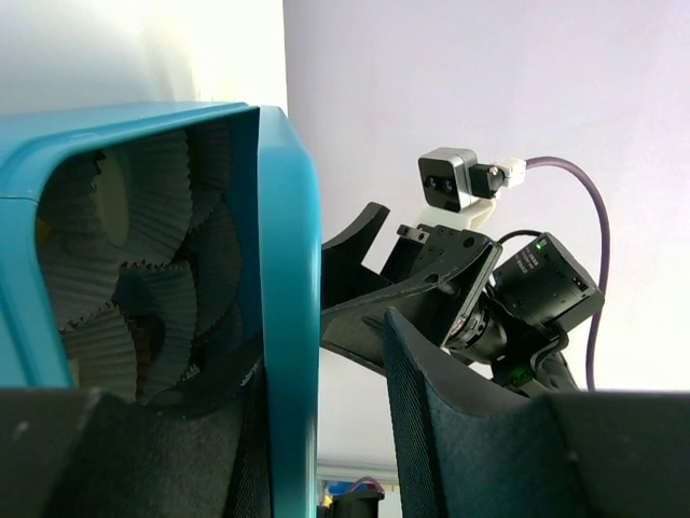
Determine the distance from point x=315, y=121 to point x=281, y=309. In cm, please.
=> 60.2 centimeters
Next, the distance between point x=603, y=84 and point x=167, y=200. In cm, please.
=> 63.2 centimeters
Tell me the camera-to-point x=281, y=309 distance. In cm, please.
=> 8.9 centimeters
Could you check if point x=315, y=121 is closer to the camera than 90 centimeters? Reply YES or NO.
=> YES
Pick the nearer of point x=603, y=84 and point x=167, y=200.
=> point x=167, y=200
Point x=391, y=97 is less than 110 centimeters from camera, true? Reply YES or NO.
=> YES
